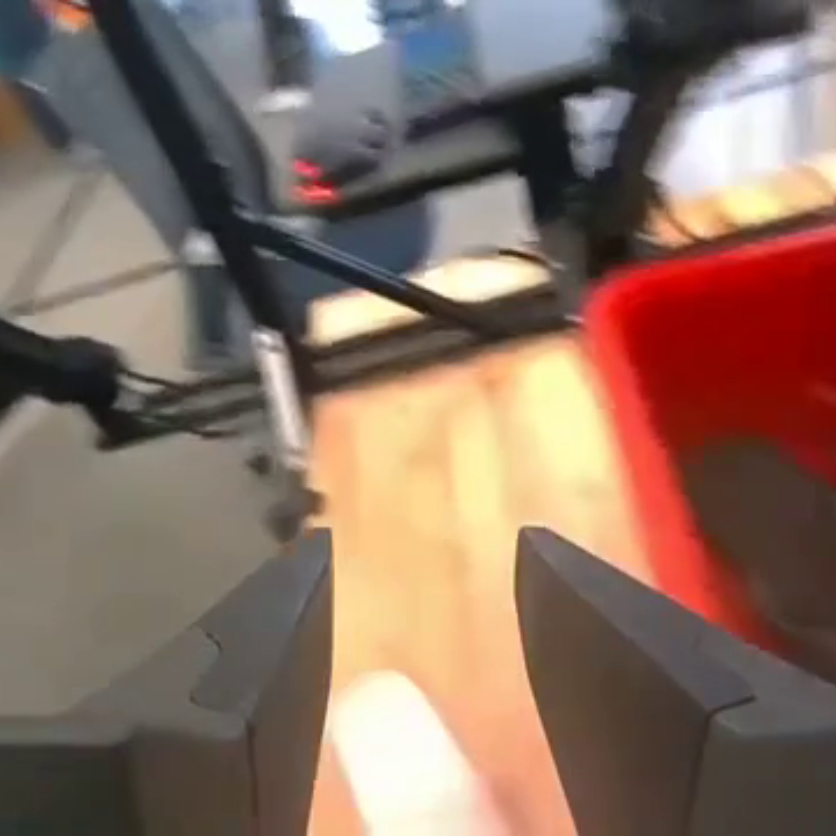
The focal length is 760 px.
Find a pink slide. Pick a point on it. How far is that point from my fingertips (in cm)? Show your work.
Where the fingertips would meet: at (437, 553), depth ≈ 10.9 cm
Pink slide: at (393, 744), depth ≈ 52.4 cm
Forward = object depth - fingertip depth = 52.4 - 10.9 = 41.5 cm
Right of the fingertips ≈ 1.0 cm
Down from the fingertips ≈ 20.4 cm
Total distance = sqrt(forward^2 + right^2 + down^2) = sqrt(41.5^2 + 1.0^2 + 20.4^2) = 46.3 cm
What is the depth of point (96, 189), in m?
4.121
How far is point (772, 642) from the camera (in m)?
0.491
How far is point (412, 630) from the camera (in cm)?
62.5
